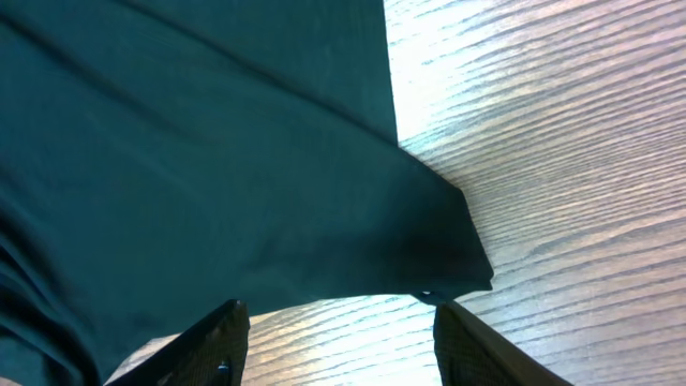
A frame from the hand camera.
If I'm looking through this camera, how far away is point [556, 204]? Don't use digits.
twenty-two centimetres
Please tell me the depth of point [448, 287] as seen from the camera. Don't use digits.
twenty-four centimetres
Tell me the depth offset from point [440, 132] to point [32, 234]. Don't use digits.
nine centimetres
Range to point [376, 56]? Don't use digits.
twenty-two centimetres
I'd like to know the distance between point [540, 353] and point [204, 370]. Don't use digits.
twenty-five centimetres
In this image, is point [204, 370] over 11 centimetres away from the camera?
no
